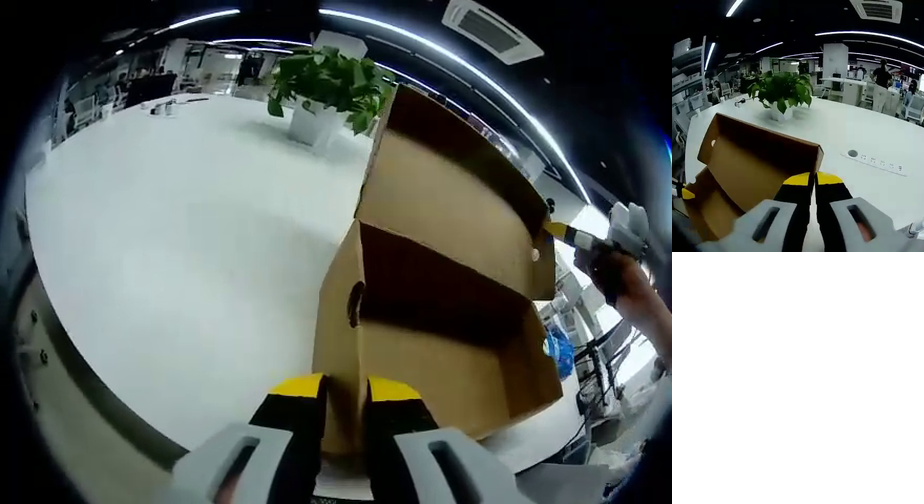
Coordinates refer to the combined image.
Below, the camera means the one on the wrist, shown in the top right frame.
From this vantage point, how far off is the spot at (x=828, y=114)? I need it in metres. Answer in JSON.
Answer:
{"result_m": 0.699}
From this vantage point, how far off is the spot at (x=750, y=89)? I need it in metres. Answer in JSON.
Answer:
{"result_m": 0.530}
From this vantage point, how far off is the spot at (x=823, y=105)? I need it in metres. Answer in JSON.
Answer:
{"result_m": 0.862}
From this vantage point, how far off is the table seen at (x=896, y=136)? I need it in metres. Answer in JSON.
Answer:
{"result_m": 0.420}
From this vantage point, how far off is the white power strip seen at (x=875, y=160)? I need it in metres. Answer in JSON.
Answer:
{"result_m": 0.324}
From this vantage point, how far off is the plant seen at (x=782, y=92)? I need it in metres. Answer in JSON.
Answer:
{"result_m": 0.524}
